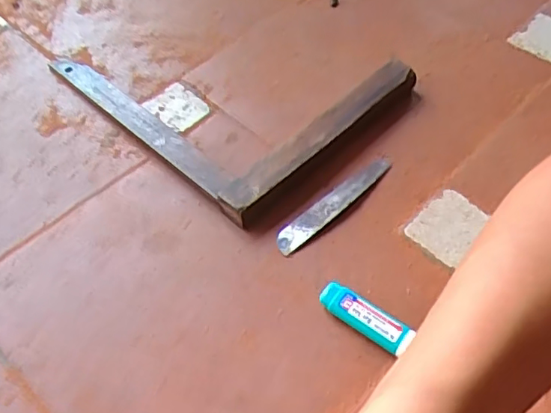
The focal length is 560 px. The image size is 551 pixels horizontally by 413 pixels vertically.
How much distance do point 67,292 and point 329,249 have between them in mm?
222

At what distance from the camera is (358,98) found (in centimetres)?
55.8

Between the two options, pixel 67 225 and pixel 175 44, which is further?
pixel 175 44

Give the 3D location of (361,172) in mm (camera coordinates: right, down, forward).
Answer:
(82, -32, 525)

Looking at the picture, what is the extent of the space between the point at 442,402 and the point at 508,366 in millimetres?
37

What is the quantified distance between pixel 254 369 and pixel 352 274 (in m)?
0.114

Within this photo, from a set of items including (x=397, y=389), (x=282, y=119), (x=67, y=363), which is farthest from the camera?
(x=282, y=119)

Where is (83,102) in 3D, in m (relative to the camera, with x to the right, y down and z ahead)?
(-0.205, -0.112, 0.593)

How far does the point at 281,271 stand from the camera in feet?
1.533

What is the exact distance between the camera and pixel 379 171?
53.3 centimetres

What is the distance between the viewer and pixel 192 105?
0.588 m

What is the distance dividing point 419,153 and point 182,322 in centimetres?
27.8

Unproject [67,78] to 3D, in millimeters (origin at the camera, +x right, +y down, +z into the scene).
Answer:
(-229, -141, 610)

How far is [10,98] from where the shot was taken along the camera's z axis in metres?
0.604

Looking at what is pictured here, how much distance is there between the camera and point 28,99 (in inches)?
23.67

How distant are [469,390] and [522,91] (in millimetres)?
474

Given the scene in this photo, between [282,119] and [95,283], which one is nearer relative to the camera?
[95,283]

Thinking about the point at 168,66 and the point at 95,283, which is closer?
the point at 95,283

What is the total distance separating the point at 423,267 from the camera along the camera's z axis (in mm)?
469

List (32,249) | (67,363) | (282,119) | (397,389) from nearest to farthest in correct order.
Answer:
1. (397,389)
2. (67,363)
3. (32,249)
4. (282,119)

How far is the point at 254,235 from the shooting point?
488 mm

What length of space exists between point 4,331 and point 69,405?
0.086m

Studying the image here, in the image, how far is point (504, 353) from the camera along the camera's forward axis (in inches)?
8.17
